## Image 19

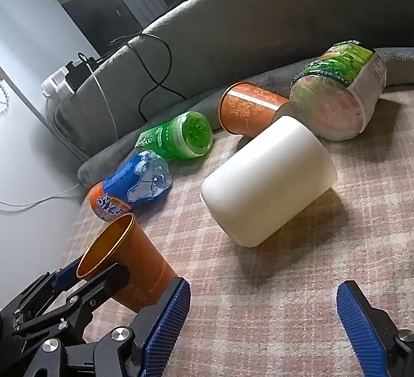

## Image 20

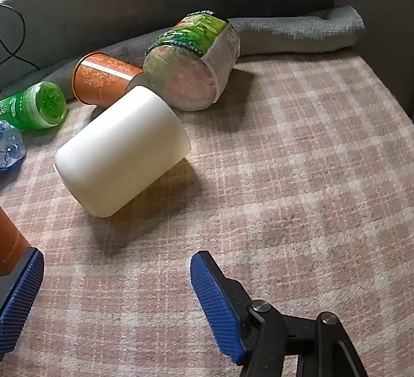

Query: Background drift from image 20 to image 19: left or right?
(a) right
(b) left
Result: (a) right
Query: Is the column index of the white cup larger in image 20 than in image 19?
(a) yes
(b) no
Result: (b) no
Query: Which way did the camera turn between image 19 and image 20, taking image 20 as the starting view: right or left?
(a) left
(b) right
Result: (a) left
